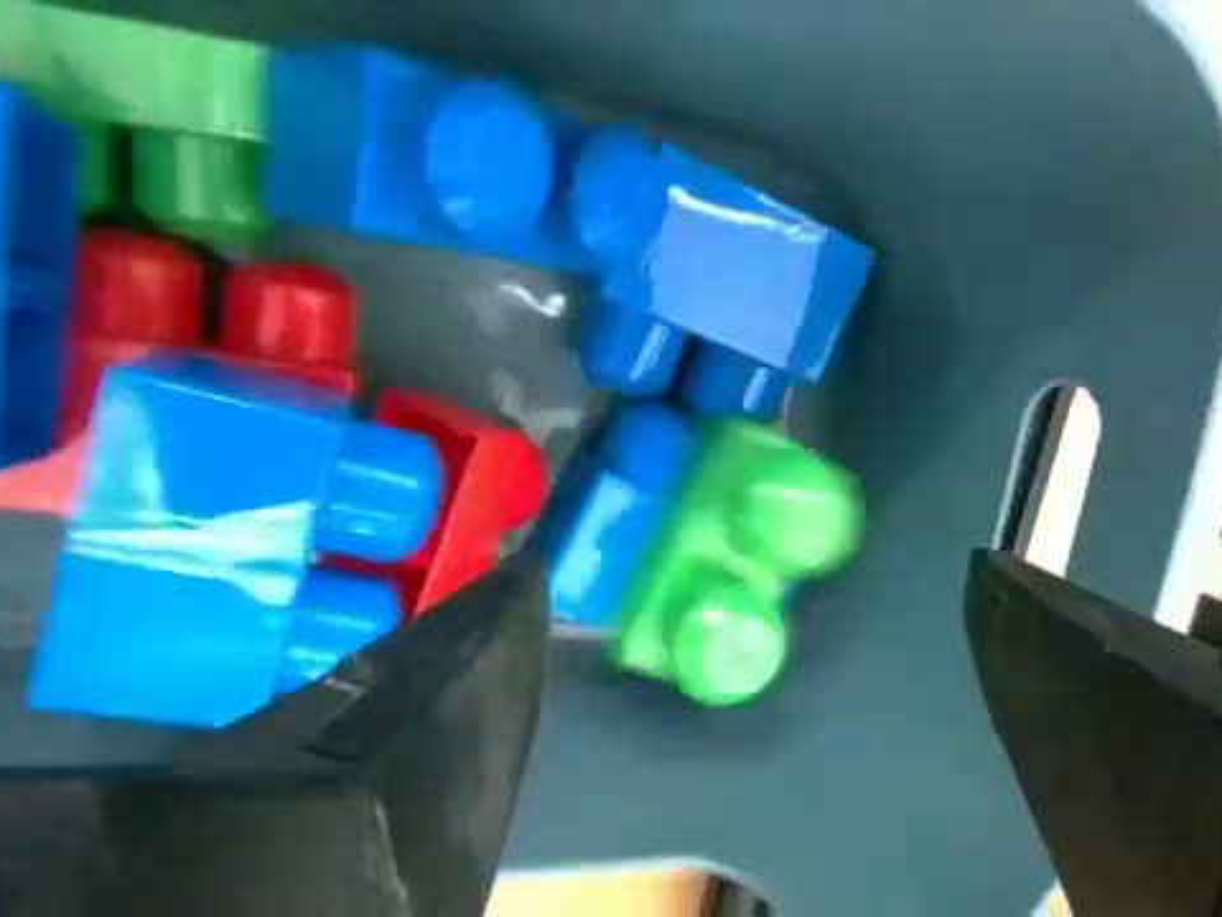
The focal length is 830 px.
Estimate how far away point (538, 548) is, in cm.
20.3
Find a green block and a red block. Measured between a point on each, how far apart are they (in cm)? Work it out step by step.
Green block: pixel (762, 533), depth ≈ 18.4 cm
Red block: pixel (495, 467), depth ≈ 17.8 cm
Offset across the image ≈ 6.0 cm
Depth offset = 18.4 − 17.8 = 0.6 cm
Straight-line distance = √(offset across the image² + depth offset²) = √(6.0² + 0.6²) = 6.0 cm
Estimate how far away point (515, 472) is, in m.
0.184
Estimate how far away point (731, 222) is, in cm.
19.2
